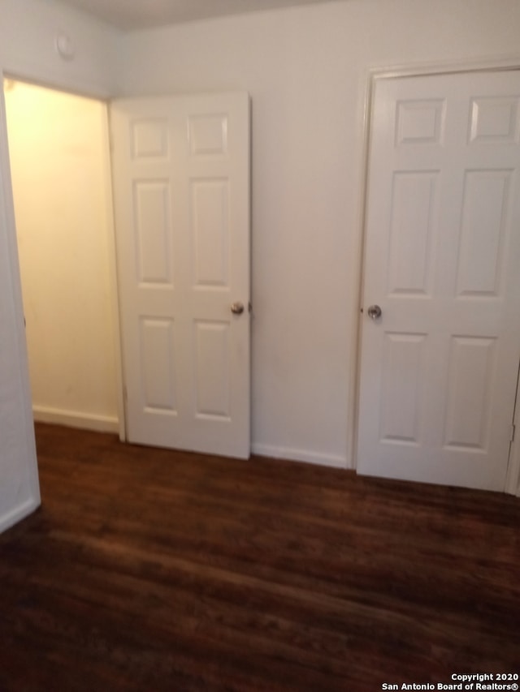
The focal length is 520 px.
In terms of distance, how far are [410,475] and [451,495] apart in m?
0.23

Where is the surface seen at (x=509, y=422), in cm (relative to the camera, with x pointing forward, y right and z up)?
(269, 128, -39)

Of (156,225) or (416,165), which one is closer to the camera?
(416,165)

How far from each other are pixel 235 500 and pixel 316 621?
90 cm

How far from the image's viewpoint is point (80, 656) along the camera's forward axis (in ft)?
5.66

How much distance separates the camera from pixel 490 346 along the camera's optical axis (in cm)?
264

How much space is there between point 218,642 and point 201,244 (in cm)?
197

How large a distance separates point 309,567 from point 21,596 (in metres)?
1.13

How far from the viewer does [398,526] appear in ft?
8.10

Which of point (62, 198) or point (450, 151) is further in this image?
point (62, 198)

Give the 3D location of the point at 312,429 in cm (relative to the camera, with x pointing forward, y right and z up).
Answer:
(305, 31, -49)

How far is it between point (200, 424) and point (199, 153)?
1.56 meters

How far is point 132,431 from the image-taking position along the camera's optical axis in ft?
11.0

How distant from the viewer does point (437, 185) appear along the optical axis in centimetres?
254

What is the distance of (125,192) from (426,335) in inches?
73.1

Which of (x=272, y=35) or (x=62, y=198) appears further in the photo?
(x=62, y=198)

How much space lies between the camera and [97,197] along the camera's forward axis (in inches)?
127

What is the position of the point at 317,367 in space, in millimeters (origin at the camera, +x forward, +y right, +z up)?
(2969, 325, -125)

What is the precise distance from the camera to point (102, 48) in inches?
111

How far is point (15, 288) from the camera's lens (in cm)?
235

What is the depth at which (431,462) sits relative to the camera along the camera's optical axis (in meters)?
2.83
